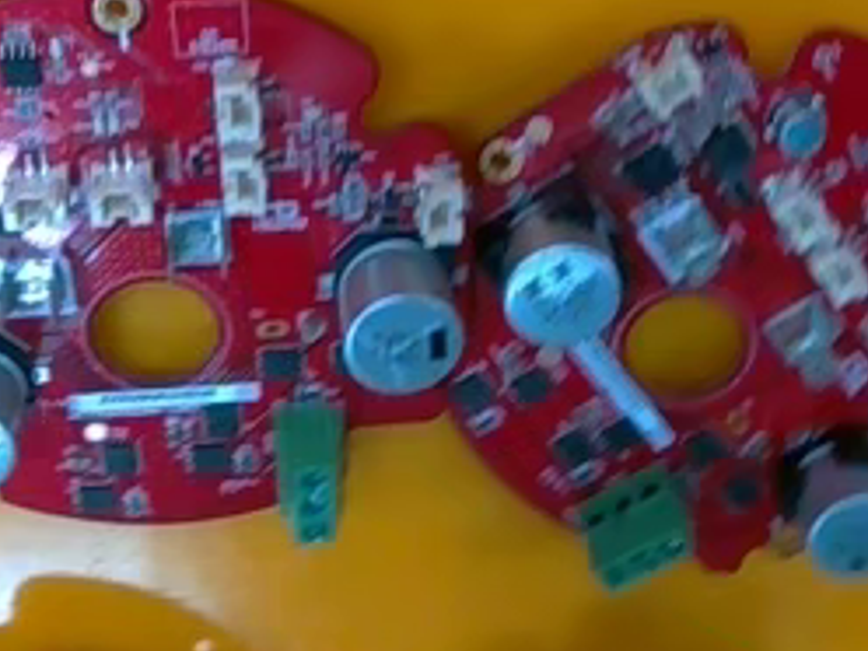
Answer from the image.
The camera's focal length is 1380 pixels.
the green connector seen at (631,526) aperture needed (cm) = 1.6
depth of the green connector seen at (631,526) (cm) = 21.2
